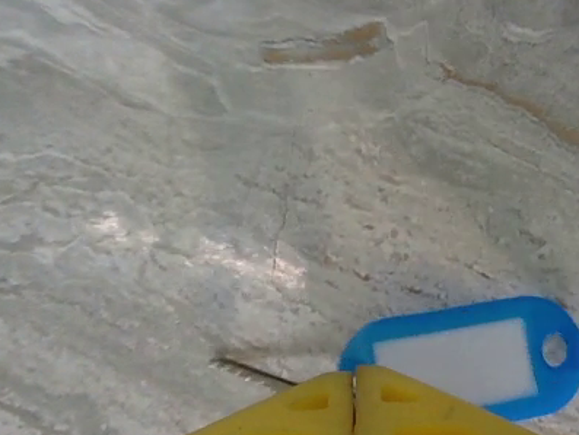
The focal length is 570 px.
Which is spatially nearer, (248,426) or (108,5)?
(248,426)

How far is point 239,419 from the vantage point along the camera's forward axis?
0.08 meters

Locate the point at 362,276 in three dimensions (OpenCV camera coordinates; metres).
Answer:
(0.015, 0.012, 0.117)

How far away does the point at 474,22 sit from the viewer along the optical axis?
0.10 m

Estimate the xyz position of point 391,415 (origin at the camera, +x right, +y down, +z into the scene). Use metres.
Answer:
(0.013, 0.026, 0.075)

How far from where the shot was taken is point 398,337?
0.379ft

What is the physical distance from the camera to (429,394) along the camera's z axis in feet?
0.26

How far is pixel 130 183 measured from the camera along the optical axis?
0.405 feet

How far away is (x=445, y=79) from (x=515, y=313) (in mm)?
48

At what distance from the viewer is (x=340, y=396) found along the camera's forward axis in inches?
3.20

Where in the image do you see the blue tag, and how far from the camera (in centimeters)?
(470, 355), 11.2 centimeters

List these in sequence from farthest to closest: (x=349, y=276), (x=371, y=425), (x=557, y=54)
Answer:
(x=349, y=276) → (x=557, y=54) → (x=371, y=425)

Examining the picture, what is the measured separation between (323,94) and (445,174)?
0.092ft

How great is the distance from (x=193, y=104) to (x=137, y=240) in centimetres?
3.3

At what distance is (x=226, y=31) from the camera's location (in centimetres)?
10.9

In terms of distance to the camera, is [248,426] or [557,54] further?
[557,54]

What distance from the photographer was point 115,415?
143 millimetres
